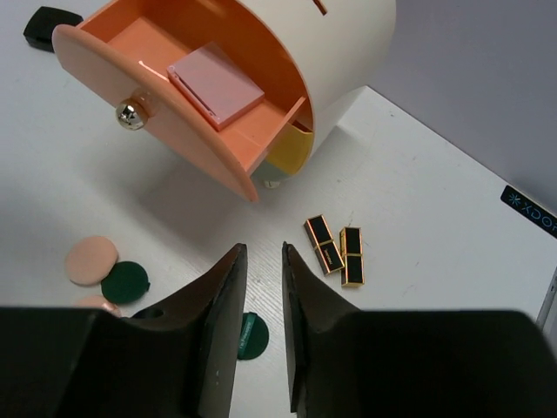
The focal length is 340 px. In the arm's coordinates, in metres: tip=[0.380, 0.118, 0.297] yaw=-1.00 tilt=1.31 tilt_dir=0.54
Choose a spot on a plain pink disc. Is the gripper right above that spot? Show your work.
Plain pink disc: at (91, 259)
Where the gripper would land: (240, 323)
Gap right in the image ~ -0.179 m
Gap up in the image ~ 0.065 m
Image right, in the arm's axes = (cos(yaw), sin(yaw)) = (cos(-1.00), sin(-1.00)) = (0.540, -0.841)
Image up, in the arm's axes = (-sin(yaw), cos(yaw)) = (0.841, 0.540)
Move = gap right * image right + gap up * image up = -0.179 * (0.540, -0.841) + 0.065 * (0.841, 0.540) = (-0.042, 0.186) m
New position = tip + move = (0.380, 0.118) + (-0.042, 0.186) = (0.338, 0.304) m
Distance to move = sqrt((-0.042)**2 + 0.186**2) = 0.191 m
Lined up (within 0.02 m)? 0.191 >= 0.02, so no
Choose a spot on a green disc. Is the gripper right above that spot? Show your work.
Green disc: at (126, 283)
Where the gripper would land: (240, 323)
Gap right in the image ~ -0.135 m
Gap up in the image ~ 0.039 m
Image right, in the arm's axes = (cos(yaw), sin(yaw)) = (cos(-1.00), sin(-1.00)) = (0.540, -0.841)
Image up, in the arm's axes = (-sin(yaw), cos(yaw)) = (0.841, 0.540)
Move = gap right * image right + gap up * image up = -0.135 * (0.540, -0.841) + 0.039 * (0.841, 0.540) = (-0.040, 0.135) m
New position = tip + move = (0.380, 0.118) + (-0.040, 0.135) = (0.340, 0.253) m
Distance to move = sqrt((-0.040)**2 + 0.135**2) = 0.141 m
Lined up (within 0.02 m)? 0.141 >= 0.02, so no
